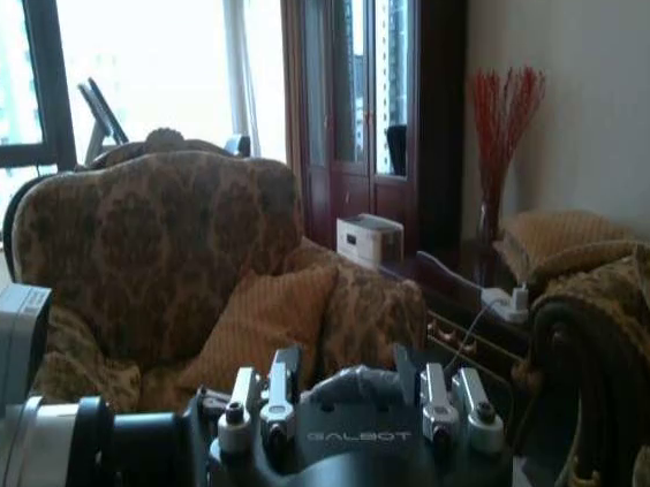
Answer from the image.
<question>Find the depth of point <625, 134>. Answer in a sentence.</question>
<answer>Relative to the camera, point <625, 134> sits at a depth of 1.69m.</answer>
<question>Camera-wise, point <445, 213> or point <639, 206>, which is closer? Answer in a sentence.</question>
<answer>When point <445, 213> and point <639, 206> are compared by distance to the camera, the closer is point <639, 206>.</answer>
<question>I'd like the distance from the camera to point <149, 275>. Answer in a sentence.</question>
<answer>The distance between the lens and point <149, 275> is 1.32m.</answer>
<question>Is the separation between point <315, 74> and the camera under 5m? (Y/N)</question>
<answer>Y.</answer>
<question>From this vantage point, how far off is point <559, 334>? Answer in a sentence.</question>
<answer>The distance between the lens and point <559, 334> is 1.14m.</answer>
